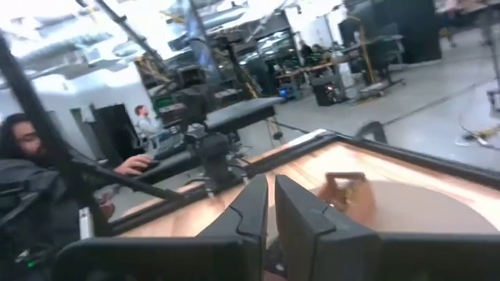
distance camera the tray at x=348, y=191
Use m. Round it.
0.4 metres.
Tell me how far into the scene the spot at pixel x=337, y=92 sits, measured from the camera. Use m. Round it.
5.0 metres.
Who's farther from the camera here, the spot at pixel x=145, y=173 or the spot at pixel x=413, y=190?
The spot at pixel x=145, y=173.
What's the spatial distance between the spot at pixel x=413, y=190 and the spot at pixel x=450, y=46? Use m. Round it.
6.2 metres.
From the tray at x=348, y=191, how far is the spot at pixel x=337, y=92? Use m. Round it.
5.0 metres.
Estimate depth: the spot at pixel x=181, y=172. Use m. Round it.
1.0 metres.
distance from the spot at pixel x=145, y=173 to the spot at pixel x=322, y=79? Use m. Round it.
4.8 metres.
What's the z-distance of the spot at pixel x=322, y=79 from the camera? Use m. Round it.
5.1 metres.
